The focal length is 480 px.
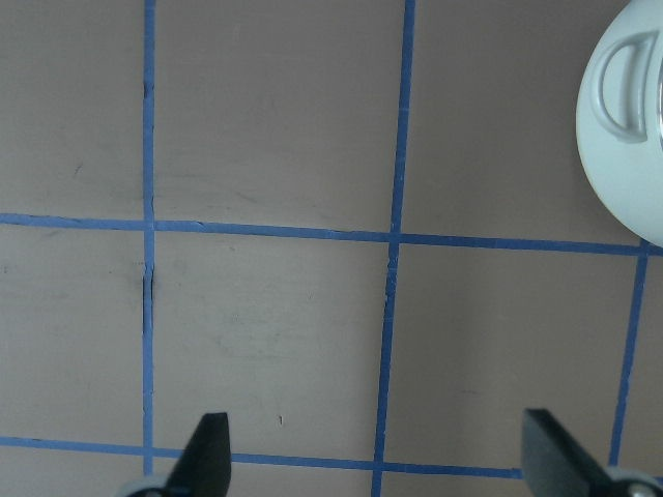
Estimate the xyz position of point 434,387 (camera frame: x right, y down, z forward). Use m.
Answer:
(0.099, 0.141, 0.483)

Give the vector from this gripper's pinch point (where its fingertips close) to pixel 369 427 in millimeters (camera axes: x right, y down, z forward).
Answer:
(22, 125, 330)

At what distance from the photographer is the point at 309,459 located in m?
0.50

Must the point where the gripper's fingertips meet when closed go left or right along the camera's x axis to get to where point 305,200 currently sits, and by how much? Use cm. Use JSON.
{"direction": "left", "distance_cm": 4.2}

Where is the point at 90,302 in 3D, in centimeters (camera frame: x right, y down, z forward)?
(-24.7, 5.5, 48.1)

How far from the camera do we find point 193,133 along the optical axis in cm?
45.8

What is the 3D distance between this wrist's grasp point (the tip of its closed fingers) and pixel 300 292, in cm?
31.8

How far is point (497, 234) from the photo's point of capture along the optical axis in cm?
46.2

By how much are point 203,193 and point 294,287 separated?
12.7 centimetres

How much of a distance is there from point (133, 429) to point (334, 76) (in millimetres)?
410

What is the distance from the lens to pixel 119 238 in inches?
18.59

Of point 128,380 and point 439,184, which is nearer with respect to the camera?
point 439,184

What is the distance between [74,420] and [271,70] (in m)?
0.41

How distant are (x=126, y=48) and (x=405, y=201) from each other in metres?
0.30

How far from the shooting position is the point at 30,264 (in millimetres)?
478

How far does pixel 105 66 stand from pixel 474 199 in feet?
1.22

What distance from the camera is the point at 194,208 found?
18.37 inches

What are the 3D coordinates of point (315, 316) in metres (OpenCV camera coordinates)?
(-0.021, 0.068, 0.477)

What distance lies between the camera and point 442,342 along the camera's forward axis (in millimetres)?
477

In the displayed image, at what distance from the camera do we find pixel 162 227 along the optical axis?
0.47m

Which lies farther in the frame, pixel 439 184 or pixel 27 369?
pixel 27 369

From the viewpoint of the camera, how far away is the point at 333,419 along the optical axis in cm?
49.0

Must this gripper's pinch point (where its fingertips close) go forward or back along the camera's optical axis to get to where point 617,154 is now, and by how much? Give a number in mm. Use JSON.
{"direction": "forward", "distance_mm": 206}

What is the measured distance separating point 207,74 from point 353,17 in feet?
0.48

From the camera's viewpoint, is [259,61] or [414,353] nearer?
[259,61]
